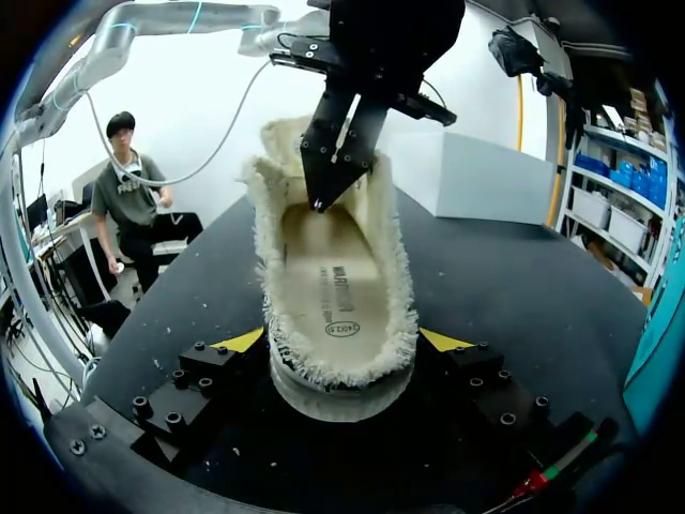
Q1. Identify the one closer to the camera: the spot at column 184, row 139 or the spot at column 184, row 338.
A1. The spot at column 184, row 338.

Q2. For the log: distance between the spot at column 179, row 290 and the spot at column 184, row 139?
A2. 65.5 inches.

Q3. whats closer to the camera the spot at column 430, row 178 or the spot at column 179, row 290
A3. The spot at column 179, row 290.

